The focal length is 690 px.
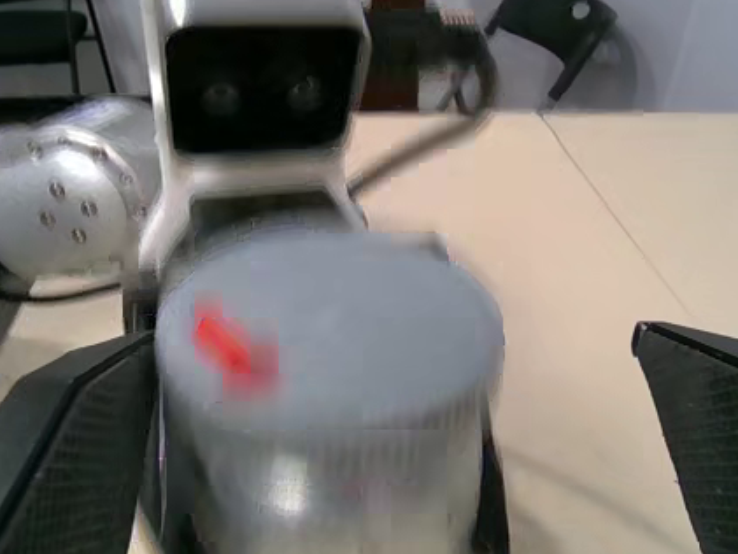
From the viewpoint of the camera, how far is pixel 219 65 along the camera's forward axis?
0.133 metres

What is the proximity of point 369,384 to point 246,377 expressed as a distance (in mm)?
15

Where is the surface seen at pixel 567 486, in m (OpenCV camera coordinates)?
(0.091, 0.096, 0.321)

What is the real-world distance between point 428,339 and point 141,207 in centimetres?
17.3

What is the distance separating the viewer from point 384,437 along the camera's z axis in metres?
0.078

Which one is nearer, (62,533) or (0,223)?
(62,533)

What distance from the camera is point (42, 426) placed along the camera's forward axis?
0.067m

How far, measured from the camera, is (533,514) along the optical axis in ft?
1.012

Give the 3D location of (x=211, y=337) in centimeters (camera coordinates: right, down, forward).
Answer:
(-2.0, 0.8, 8.9)

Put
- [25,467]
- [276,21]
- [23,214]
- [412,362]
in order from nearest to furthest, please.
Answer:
[25,467] < [412,362] < [276,21] < [23,214]

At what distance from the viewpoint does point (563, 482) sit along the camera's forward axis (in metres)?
0.323

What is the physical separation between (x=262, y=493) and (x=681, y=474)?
0.055 metres

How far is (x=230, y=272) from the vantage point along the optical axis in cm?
10.2

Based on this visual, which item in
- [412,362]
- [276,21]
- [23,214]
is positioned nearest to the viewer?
[412,362]

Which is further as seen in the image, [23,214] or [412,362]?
[23,214]

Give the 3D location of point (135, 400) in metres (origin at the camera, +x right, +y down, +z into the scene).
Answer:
(-0.028, 0.015, 0.083)

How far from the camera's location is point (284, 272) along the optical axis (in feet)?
0.338

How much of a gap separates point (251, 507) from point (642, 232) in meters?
0.486

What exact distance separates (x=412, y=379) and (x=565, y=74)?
1.115 m

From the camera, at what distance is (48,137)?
23.4 centimetres

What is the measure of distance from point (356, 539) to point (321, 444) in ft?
0.051

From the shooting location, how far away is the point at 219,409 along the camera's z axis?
8.0 cm

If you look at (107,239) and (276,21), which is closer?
(276,21)
